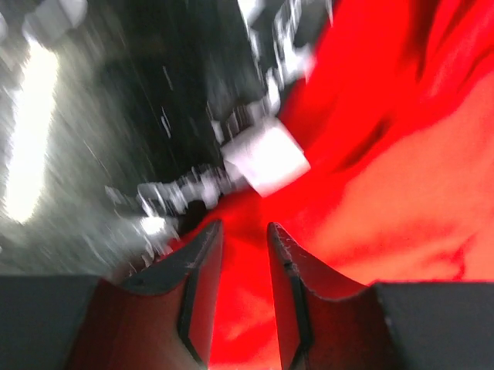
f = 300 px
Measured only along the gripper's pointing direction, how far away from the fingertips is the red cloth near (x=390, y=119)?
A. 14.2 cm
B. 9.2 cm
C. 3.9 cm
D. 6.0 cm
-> C.
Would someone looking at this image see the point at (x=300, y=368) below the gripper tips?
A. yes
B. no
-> A.
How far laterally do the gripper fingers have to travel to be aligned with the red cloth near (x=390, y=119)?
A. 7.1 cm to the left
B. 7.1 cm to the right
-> B.
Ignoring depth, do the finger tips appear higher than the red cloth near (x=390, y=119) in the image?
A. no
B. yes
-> A.
